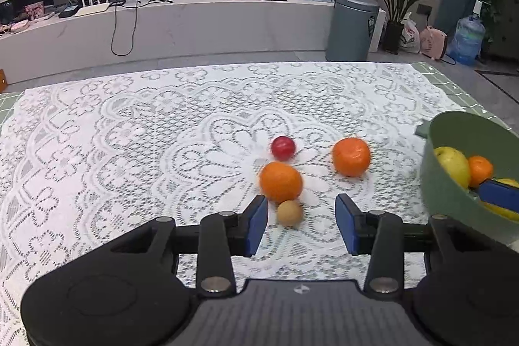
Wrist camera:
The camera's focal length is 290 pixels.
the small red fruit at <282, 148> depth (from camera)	34 cm
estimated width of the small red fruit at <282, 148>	3 cm
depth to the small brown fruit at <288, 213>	27 cm
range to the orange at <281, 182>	28 cm
